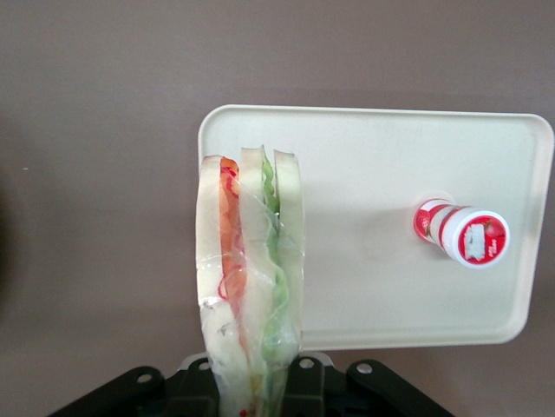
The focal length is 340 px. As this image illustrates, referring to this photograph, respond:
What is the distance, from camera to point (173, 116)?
335 millimetres

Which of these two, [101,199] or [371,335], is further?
[371,335]

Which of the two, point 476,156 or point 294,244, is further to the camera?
point 476,156

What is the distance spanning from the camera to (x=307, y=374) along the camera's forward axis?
0.354 feet

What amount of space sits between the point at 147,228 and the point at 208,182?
24.4 cm

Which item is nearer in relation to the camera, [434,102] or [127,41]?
[127,41]

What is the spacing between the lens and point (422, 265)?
1.265ft

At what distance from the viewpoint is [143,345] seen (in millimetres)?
376

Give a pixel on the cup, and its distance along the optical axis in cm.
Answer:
(462,234), 30.5 cm

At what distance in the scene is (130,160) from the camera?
339 millimetres

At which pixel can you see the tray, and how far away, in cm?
[365, 334], 39.5 cm

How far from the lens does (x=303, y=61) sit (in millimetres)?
337

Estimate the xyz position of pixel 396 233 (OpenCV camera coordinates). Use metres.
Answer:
(0.130, 0.022, 0.375)

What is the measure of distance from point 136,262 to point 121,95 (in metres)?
0.171

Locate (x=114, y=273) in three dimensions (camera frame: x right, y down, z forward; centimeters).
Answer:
(-17.8, 6.4, 35.8)

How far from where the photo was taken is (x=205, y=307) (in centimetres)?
11.2

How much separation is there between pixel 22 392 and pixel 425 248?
0.478 metres

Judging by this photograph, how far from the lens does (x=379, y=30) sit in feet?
1.108

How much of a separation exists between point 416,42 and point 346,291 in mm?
275

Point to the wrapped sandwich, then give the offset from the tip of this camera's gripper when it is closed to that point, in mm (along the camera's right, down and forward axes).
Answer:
[250,286], offset (2, -28, -49)
